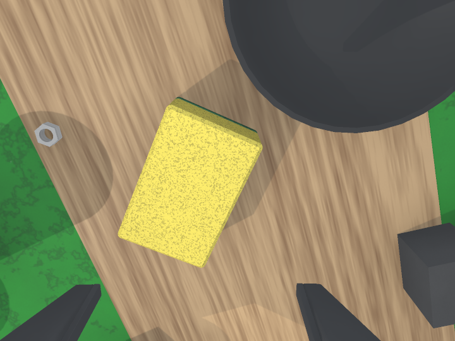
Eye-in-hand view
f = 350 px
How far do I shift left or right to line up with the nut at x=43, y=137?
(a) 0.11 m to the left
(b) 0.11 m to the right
(a)
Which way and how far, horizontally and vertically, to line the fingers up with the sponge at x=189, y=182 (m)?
0.01 m to the left / 0.01 m up.
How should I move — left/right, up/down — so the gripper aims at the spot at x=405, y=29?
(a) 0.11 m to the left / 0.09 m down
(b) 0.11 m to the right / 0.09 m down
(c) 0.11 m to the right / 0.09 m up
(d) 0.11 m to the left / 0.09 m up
(c)
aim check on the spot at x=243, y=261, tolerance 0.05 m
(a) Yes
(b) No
(b)
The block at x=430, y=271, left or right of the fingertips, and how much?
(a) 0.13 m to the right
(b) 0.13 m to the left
(a)
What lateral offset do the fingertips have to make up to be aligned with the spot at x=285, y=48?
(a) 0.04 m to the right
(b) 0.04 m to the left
(a)
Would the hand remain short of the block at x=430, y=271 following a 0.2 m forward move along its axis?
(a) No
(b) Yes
(a)
